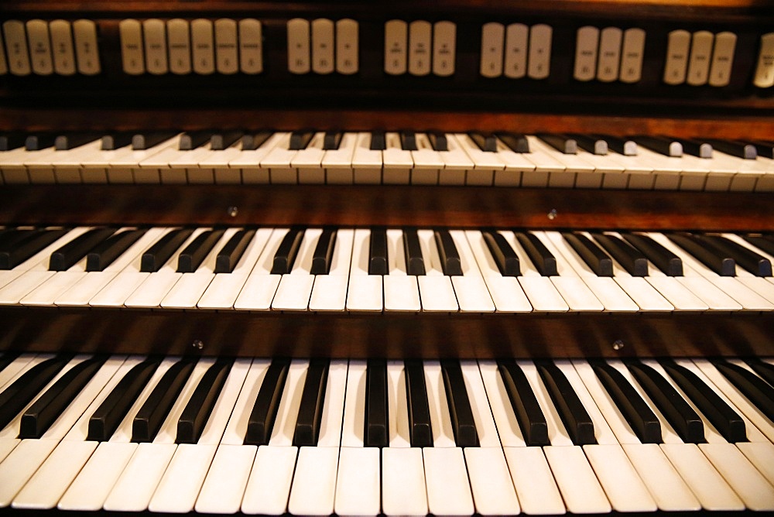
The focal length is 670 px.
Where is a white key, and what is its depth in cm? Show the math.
Position in the image: (588, 275)
Opposite edges: (535, 232), (634, 311)
Span in the image = sqrt((634 - 535)**2 + (311 - 232)**2) = 127 px
True span ~ 8.2 cm
Distance from the camera = focal length * true span / span in the image = 670 * 8.2 / 127 = 43.3 cm
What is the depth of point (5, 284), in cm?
42.4
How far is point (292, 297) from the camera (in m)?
0.415
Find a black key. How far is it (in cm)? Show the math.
Position in the image: (567, 404)
Opposite edges: (543, 361), (590, 443)
Span in the image = sqrt((590 - 543)**2 + (443 - 361)**2) = 95 px
True span ~ 5.7 cm
Distance from the camera = focal length * true span / span in the image = 670 * 5.7 / 95 = 40.2 cm
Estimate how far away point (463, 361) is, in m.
0.457
